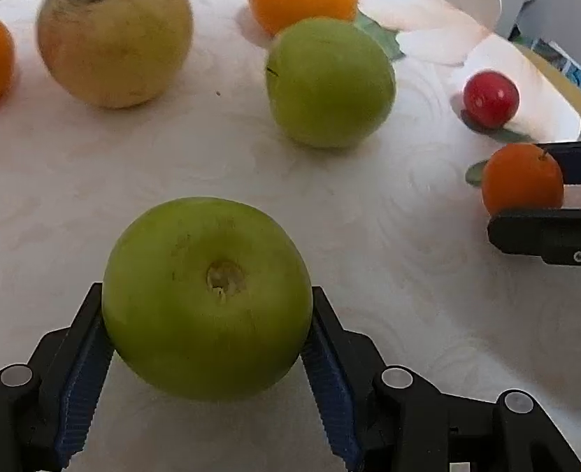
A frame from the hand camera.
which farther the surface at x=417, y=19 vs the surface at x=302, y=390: the surface at x=417, y=19
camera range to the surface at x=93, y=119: 18 cm
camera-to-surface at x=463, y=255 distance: 17 cm
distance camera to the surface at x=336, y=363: 9 cm
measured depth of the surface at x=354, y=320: 15 cm
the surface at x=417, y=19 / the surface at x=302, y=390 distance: 23 cm
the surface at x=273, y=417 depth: 13 cm
